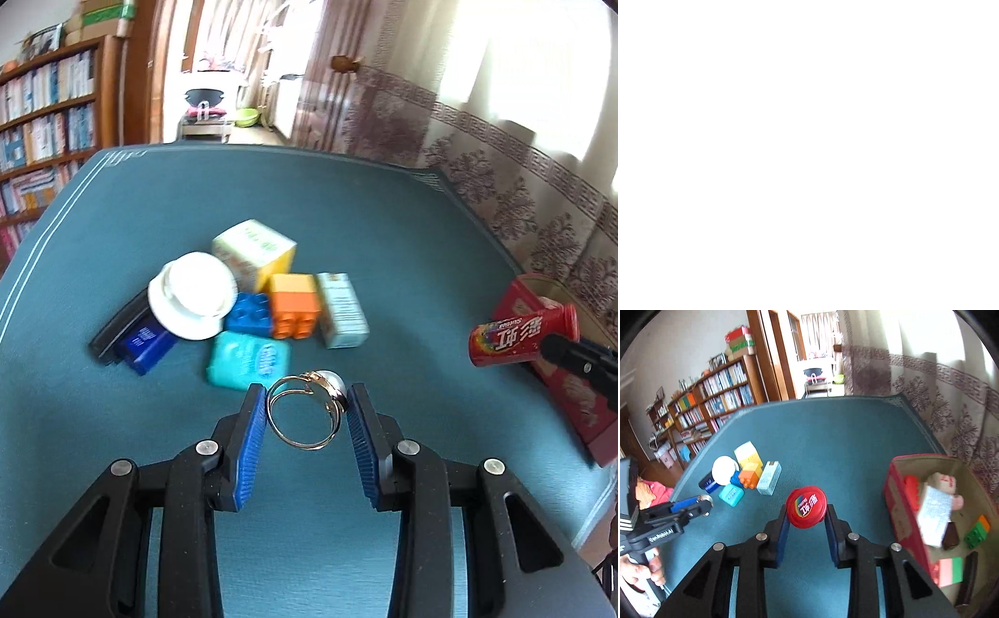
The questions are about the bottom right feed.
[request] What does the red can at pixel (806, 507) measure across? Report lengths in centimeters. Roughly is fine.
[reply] About 3 cm across.
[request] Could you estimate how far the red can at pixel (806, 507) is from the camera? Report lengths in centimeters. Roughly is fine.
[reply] Approximately 10 cm.
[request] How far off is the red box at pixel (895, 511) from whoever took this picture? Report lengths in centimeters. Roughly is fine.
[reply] About 15 cm.
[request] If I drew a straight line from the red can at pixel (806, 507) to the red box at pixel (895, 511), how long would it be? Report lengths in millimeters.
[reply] ~123 mm
